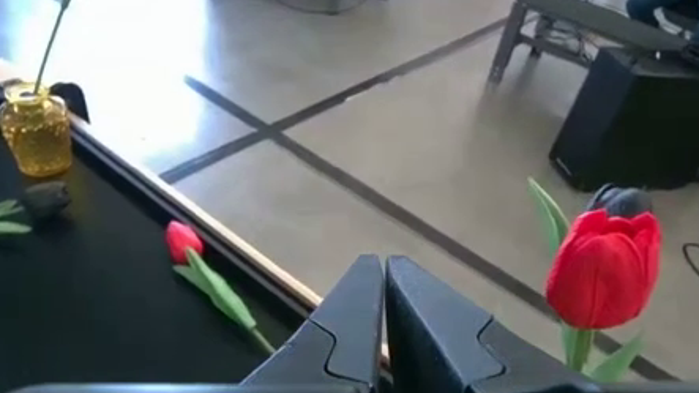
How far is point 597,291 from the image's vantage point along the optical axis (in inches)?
7.02

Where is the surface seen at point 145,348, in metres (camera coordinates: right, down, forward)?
(-0.185, 0.138, 0.464)

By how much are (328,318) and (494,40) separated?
3.56 metres

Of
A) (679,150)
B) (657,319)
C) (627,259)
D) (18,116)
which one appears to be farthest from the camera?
(679,150)

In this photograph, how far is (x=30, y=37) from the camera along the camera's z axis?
253.8cm

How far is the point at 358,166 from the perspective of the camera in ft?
6.94

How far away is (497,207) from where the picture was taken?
80.57 inches

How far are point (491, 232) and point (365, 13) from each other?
2.02 metres

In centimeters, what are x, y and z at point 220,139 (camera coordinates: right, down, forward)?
(-53.7, -23.7, 212.6)

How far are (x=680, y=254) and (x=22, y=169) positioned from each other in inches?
85.99

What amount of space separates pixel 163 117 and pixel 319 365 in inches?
90.47

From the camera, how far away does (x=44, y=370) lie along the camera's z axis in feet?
1.42

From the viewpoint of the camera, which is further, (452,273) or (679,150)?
(679,150)

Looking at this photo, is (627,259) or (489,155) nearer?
(627,259)

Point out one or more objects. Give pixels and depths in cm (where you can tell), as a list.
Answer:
- red tulip [603, 265]: 17.4 cm
- dark tulip [619, 202]

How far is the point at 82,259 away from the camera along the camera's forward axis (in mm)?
528

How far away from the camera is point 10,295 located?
48.2 cm

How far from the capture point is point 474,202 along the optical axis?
205.2 centimetres
